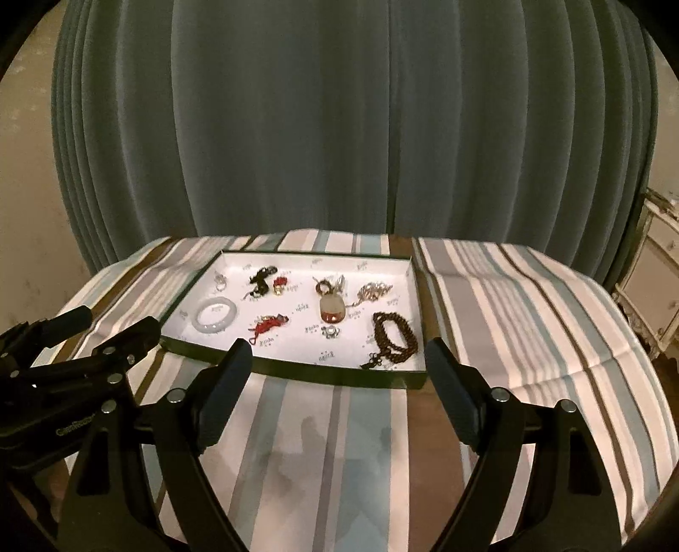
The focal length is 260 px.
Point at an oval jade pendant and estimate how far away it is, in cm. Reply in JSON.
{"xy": [333, 309], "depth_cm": 33.6}
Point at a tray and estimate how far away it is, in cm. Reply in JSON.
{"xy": [296, 349], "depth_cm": 29.9}
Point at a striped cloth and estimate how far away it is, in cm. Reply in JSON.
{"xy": [310, 466], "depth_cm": 18.4}
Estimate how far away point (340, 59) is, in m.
0.50
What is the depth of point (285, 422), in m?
0.22
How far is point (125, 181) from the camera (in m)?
0.67
